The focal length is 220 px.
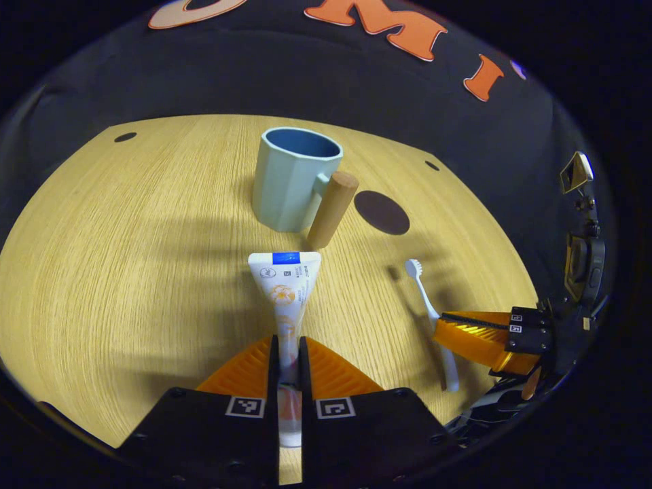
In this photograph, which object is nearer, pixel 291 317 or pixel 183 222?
pixel 291 317

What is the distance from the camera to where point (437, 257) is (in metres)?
0.314

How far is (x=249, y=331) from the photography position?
0.162m

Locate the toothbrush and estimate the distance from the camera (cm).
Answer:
(426, 305), 21.8 cm

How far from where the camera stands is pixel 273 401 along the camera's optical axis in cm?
6.8

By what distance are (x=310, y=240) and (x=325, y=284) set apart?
5.3cm

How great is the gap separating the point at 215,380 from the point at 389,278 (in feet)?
0.721

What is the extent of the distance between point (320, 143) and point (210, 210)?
15.8 cm

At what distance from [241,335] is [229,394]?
0.095 metres

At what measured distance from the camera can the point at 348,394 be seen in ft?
0.251

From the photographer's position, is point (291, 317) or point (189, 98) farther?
point (189, 98)

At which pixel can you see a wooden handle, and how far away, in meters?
[331,210], 0.179 meters

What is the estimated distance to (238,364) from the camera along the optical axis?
0.316ft

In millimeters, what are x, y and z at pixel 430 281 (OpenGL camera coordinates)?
(147, -56, -274)

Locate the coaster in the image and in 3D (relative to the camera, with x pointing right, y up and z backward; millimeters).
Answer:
[381,212], at (89, 57, -333)

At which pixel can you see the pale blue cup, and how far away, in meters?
(290, 180), 0.188 meters

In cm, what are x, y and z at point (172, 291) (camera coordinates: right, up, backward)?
(-13.6, -4.8, -15.6)

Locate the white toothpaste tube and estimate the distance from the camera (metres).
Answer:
(284, 282), 0.140 metres

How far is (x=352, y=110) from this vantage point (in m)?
0.545

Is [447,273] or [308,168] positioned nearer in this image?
[308,168]

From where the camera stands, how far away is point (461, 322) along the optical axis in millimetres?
180

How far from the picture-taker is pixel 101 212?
0.168 m
